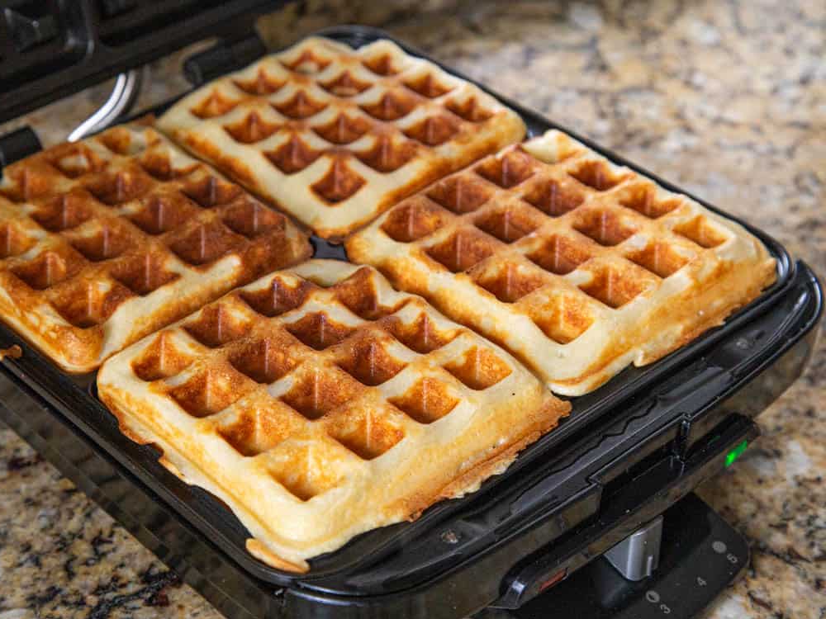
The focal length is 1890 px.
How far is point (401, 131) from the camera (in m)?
0.712
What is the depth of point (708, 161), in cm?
83.4
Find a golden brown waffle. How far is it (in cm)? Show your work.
Position in the image: (326, 406)
Edge pixels: (101, 398), (564, 413)
Apparent size = √((564 − 101)² + (413 − 398)²) = 463 px
Actual size ≈ 14.4 cm
Depth = focal length × actual size ÷ apparent size = 1890 × 14.4 ÷ 463 = 58.8 cm
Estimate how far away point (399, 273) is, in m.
0.649
